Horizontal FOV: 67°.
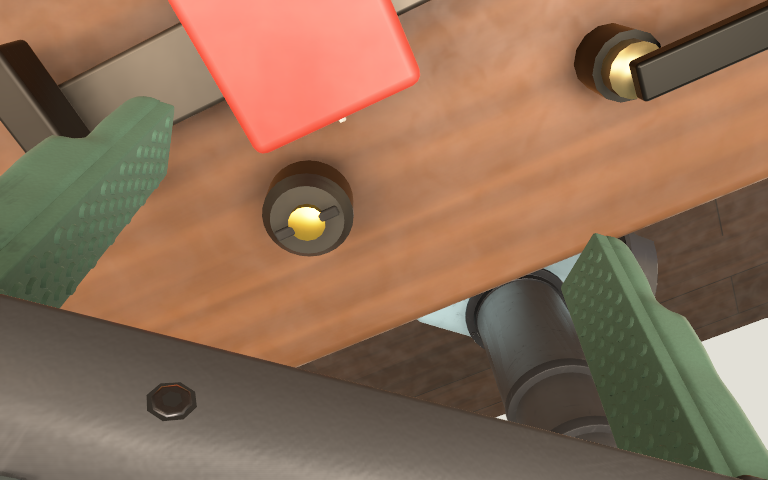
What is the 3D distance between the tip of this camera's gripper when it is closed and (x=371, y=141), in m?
0.33

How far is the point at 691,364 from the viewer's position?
11.5cm

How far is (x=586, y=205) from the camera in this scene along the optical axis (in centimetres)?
51.4

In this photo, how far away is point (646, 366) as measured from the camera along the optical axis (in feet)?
0.38

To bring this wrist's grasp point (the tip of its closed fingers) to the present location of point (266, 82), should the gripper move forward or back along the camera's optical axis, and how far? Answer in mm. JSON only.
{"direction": "forward", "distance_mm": 206}

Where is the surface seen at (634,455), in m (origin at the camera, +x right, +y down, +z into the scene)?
(0.031, 0.026, 0.071)

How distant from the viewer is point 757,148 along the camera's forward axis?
498mm

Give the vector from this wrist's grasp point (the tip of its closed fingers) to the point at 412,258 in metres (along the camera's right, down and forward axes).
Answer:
(0.026, 0.027, 0.377)

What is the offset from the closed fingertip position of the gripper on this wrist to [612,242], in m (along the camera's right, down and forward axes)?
(0.059, 0.010, -0.002)

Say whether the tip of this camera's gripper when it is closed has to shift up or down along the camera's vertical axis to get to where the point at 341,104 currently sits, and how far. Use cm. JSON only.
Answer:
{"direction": "up", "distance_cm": 7.6}

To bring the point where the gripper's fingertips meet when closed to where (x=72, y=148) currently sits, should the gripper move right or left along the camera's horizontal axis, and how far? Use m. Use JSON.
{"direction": "left", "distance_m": 0.059}

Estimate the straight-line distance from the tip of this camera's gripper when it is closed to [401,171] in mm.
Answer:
342

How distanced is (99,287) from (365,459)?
53.4 centimetres

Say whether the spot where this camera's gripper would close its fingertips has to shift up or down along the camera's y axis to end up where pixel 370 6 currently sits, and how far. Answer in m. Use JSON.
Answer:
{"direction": "up", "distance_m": 0.128}

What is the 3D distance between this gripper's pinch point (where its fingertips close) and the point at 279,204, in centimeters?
29.0

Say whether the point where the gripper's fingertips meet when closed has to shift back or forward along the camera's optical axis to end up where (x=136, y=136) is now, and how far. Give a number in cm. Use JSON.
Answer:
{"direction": "back", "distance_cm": 3.0}

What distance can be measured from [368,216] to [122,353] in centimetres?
44.9

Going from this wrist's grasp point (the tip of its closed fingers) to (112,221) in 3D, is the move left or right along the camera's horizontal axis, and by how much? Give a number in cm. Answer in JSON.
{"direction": "left", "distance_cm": 5.5}

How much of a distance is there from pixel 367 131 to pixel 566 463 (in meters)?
0.42

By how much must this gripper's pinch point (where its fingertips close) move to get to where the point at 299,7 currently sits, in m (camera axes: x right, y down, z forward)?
(-0.049, -0.127, 0.187)
